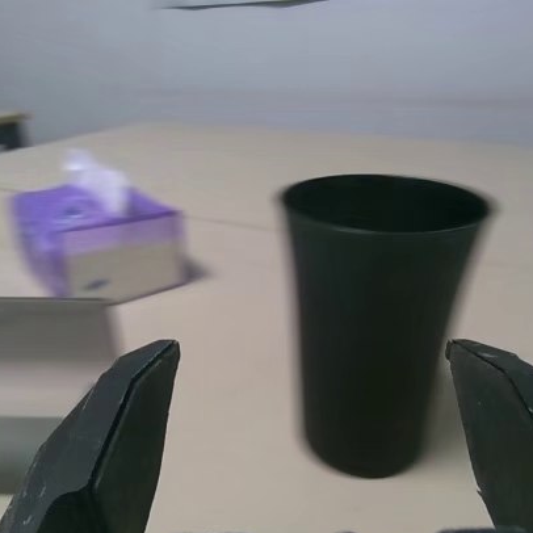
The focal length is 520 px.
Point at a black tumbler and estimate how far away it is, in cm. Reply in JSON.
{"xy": [378, 322], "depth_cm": 18.1}
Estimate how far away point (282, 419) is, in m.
0.264
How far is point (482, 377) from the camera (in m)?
0.106
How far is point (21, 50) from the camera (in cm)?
171.9
